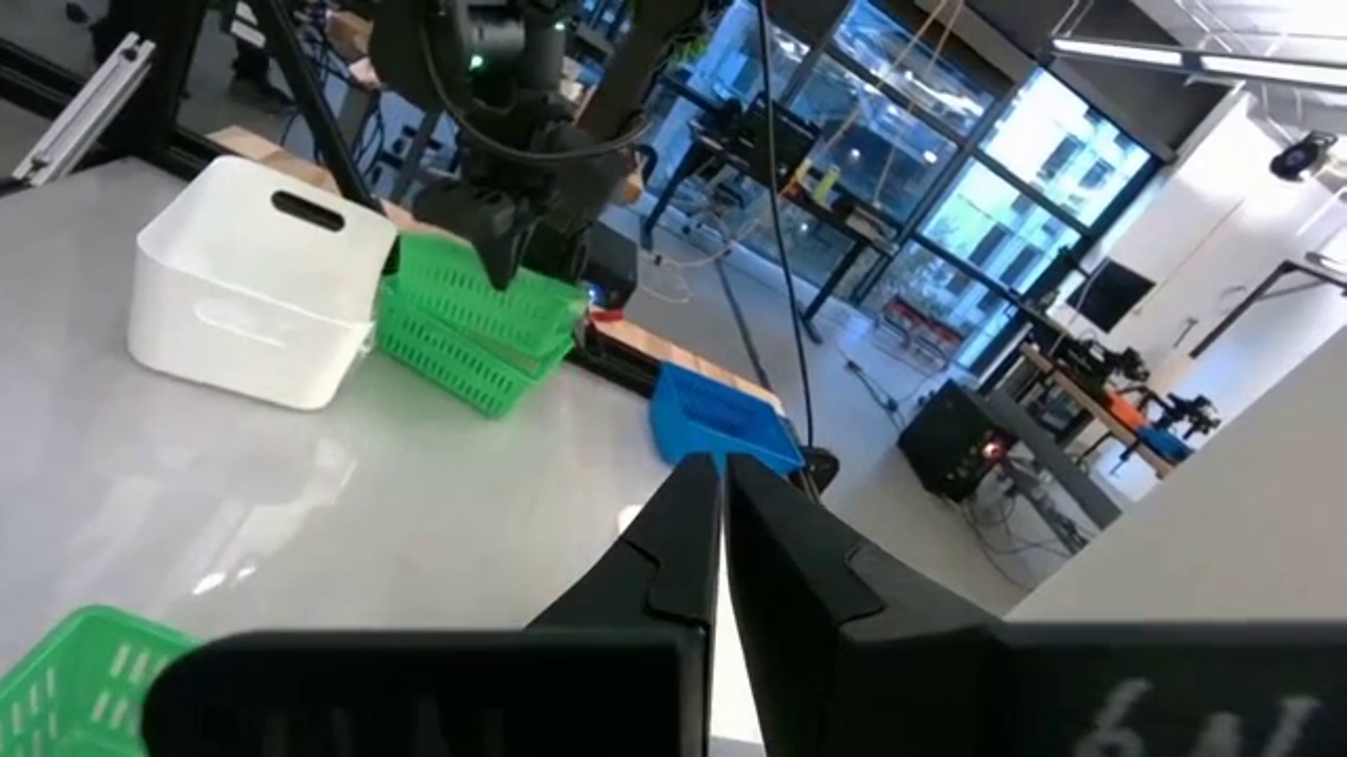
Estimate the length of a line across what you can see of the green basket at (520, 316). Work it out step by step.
Actual size ≈ 14.1 cm
Opposite edges: (400, 263), (572, 327)
Apparent size = sqrt((572 - 400)^2 + (327 - 263)^2) = 184 px
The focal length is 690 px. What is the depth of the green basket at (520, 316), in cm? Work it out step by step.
Distance = focal length * actual size / apparent size = 690 * 14.1 / 184 = 52.9 cm
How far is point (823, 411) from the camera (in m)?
3.627
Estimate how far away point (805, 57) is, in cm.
408.5
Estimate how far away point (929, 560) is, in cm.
280.4
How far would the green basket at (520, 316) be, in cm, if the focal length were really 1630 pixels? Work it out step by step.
Distance = focal length * actual size / apparent size = 1630 * 14.1 / 184 = 124.9 cm
